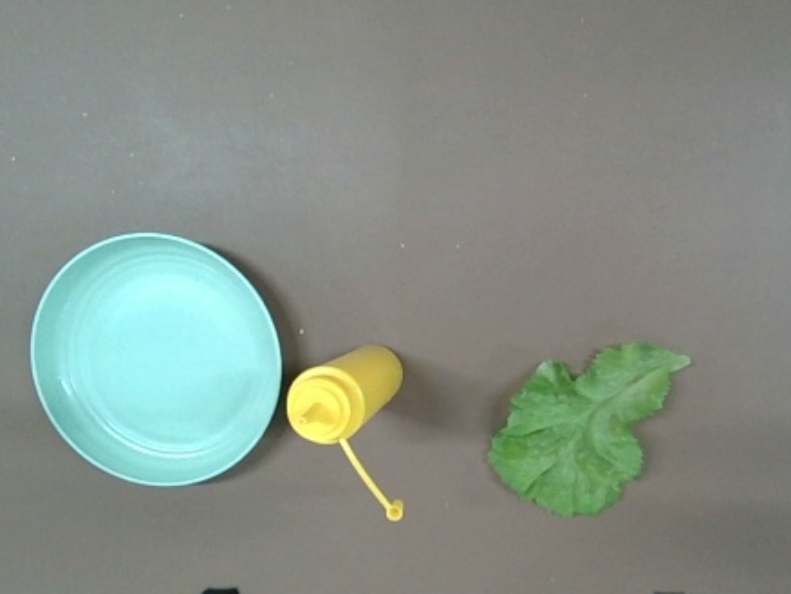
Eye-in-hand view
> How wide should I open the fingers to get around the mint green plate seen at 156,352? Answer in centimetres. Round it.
roughly 20 cm
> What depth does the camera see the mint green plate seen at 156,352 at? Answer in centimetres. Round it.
56 cm or so.
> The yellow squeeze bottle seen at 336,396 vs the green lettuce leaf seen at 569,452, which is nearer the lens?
The yellow squeeze bottle is in front.
